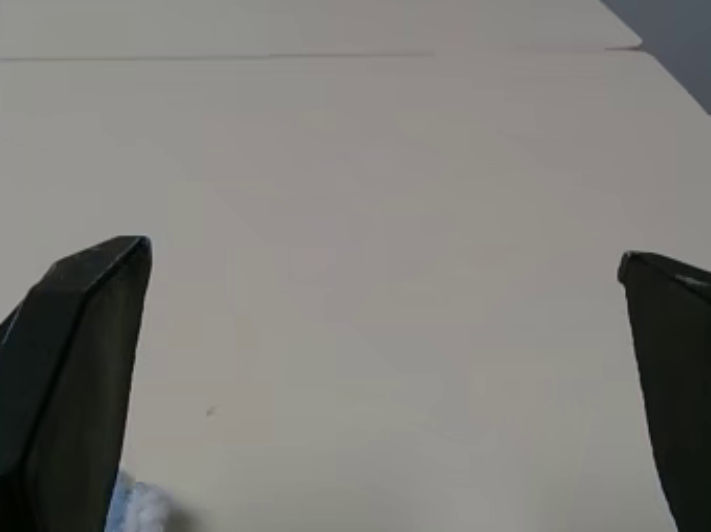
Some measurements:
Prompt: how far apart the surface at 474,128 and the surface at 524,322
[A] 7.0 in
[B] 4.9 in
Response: B

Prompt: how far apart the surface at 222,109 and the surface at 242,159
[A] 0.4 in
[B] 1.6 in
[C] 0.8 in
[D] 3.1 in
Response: B

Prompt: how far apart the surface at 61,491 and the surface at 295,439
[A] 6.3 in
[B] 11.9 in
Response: A

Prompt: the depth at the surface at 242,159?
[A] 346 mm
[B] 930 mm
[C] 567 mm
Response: A

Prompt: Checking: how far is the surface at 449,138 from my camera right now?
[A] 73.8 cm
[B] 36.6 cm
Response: B

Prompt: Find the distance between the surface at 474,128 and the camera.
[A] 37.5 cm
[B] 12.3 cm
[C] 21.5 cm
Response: A

